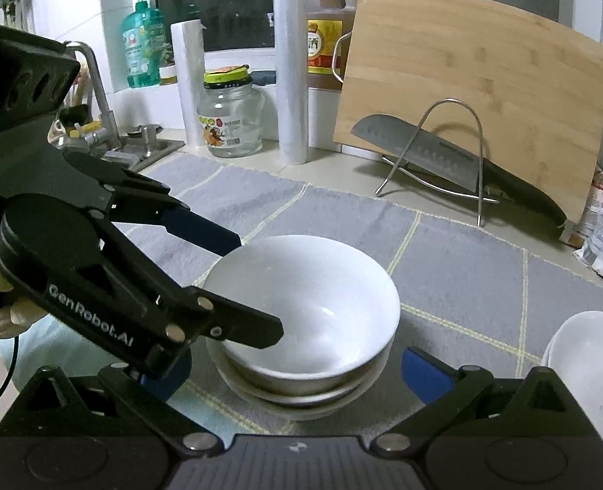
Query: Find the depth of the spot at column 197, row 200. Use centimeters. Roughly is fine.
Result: That's 42cm.
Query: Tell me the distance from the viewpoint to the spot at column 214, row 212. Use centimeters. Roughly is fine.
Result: Roughly 39cm.
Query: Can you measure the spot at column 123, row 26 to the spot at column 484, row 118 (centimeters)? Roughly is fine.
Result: 86cm or so.
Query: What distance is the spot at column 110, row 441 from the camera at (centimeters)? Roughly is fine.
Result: 5cm or so.
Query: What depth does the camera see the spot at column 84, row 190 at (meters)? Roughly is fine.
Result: The camera is 0.13m from the spot at column 84, row 190.
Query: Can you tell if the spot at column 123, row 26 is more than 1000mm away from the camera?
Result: no
